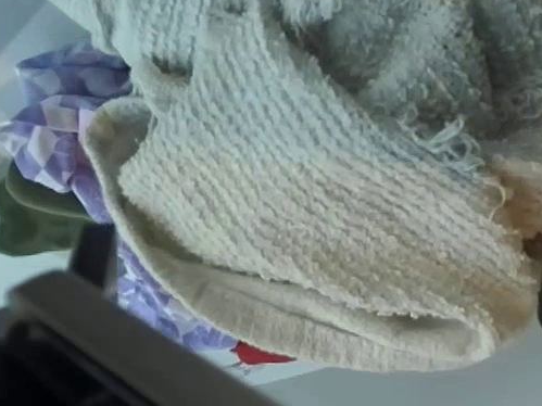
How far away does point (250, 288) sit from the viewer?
0.254m

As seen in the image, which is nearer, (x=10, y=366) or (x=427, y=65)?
(x=10, y=366)

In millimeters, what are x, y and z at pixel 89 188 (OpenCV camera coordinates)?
(-79, -6, 339)

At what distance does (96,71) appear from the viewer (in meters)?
0.335

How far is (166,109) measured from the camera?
9.53 inches

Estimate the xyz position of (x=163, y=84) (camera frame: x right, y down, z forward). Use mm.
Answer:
(-34, -38, 249)

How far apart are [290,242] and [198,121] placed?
0.044m

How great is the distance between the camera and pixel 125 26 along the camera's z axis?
0.832 ft

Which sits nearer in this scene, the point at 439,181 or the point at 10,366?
the point at 10,366

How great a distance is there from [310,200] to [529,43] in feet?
0.241

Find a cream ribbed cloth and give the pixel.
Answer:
[309, 181]

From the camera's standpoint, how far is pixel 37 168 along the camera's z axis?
1.105 feet

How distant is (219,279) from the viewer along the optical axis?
25.4cm

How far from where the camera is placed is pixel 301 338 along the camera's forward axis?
0.851ft

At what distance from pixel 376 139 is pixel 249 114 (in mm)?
36

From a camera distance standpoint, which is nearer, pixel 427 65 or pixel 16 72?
pixel 427 65

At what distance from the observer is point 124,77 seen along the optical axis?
33.9 centimetres

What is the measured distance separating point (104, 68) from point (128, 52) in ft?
0.259
